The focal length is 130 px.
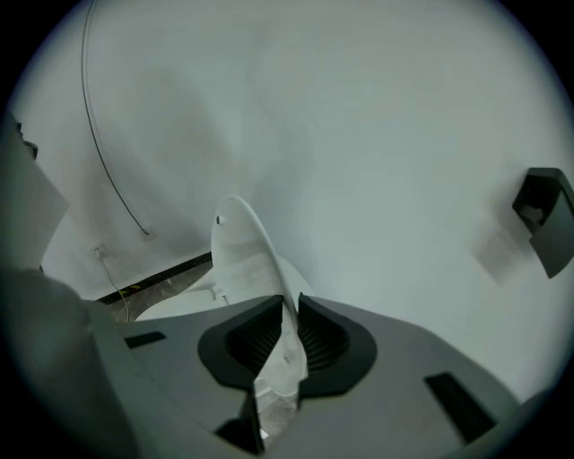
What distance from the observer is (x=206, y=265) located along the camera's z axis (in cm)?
93.8

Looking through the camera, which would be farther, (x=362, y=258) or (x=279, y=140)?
(x=279, y=140)

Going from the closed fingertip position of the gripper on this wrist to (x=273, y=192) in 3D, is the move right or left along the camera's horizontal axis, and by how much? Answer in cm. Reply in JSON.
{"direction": "left", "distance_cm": 6.8}

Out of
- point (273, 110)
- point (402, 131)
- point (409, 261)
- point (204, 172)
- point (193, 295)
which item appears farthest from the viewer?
point (204, 172)

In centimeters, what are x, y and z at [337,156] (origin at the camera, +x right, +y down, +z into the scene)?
(13.3, -20.8, 34.2)

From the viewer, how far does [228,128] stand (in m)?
0.58

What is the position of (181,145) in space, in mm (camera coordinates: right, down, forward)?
(-509, -400, 478)

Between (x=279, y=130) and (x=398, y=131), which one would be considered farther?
(x=279, y=130)

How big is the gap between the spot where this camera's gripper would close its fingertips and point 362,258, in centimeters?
35.9

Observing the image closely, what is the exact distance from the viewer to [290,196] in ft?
1.72

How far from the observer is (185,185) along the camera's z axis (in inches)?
23.44

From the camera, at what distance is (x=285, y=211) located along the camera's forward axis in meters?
0.57

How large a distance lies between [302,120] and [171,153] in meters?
0.60

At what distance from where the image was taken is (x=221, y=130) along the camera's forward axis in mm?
566

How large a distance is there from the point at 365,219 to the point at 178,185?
33.02 inches

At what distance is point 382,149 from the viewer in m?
0.26

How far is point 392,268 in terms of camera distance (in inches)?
12.62

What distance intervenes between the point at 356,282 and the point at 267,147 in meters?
0.63

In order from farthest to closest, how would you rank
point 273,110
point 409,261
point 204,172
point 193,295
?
point 204,172
point 273,110
point 193,295
point 409,261

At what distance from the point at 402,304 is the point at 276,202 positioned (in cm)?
60.4

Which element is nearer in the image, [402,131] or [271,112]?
[402,131]

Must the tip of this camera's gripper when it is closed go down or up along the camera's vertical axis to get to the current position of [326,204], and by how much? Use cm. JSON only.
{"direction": "up", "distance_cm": 13.5}

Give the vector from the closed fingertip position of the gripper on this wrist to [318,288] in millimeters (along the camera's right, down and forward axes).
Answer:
(133, 199, 456)

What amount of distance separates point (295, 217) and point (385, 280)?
382mm

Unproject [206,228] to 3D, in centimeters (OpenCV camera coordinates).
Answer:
(-56.0, -1.6, 83.4)

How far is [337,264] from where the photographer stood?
45.6cm

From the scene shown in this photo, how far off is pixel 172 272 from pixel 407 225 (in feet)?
4.12
